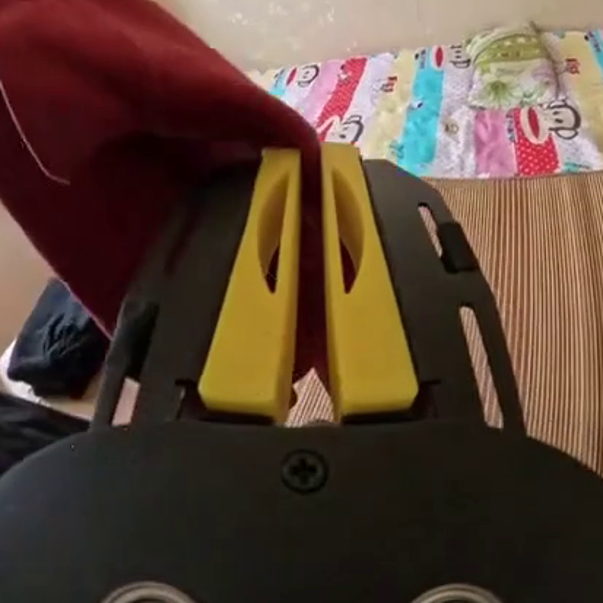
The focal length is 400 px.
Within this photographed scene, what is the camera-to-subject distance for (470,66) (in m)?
1.327

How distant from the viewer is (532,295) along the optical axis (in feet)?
2.613

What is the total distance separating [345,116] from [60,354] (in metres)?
1.259

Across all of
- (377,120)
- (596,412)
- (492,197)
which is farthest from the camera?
(377,120)

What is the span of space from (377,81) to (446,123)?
47.5 cm

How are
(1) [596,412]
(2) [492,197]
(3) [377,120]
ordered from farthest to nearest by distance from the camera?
(3) [377,120], (2) [492,197], (1) [596,412]

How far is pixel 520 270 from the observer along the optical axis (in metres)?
0.838

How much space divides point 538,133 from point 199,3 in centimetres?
183.5

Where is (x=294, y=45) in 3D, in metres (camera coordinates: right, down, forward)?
(-0.037, -1.279, 1.759)

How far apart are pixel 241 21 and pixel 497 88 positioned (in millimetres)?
1380

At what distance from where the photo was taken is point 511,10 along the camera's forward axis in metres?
1.247

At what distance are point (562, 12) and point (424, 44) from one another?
0.660m

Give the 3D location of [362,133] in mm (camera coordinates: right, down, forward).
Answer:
(220, -574, 1311)

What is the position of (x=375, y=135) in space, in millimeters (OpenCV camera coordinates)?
(263, -557, 1286)

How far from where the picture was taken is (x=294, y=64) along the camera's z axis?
185.4 cm

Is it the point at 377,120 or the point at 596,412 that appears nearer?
the point at 596,412

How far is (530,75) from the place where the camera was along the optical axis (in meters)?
1.118

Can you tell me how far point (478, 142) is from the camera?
109.8 centimetres

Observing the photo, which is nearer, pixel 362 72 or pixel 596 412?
pixel 596 412

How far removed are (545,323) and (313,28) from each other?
1.690 m

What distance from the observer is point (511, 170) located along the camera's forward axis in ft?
3.267

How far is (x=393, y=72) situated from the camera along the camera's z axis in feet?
4.875
